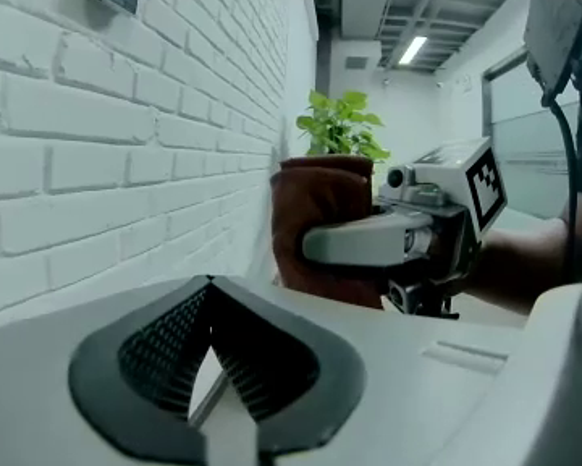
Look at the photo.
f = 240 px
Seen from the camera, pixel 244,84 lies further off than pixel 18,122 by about 55 cm.
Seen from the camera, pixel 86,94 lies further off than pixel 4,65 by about 10 cm.
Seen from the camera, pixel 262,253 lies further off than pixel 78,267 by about 121 cm.
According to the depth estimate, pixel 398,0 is 234 cm from the camera.
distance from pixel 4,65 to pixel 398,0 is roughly 399 cm
